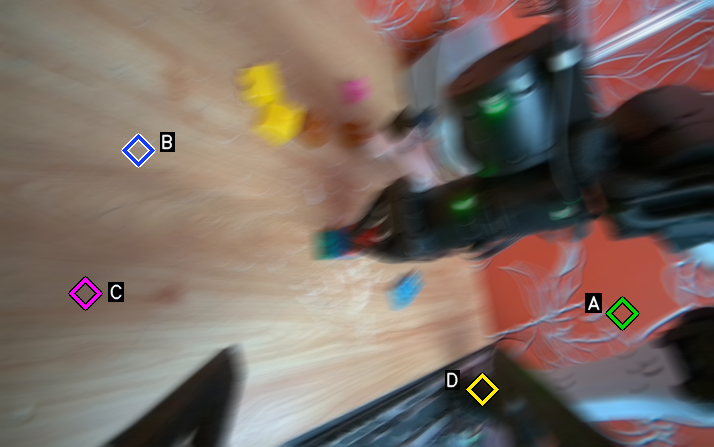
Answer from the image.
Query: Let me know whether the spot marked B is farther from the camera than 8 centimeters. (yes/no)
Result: yes
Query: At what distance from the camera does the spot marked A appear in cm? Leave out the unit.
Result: 58.8
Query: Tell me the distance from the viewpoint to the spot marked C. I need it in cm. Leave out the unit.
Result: 15.2
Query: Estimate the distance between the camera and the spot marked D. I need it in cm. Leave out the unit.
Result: 47.8
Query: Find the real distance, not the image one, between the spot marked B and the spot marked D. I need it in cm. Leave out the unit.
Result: 61.1
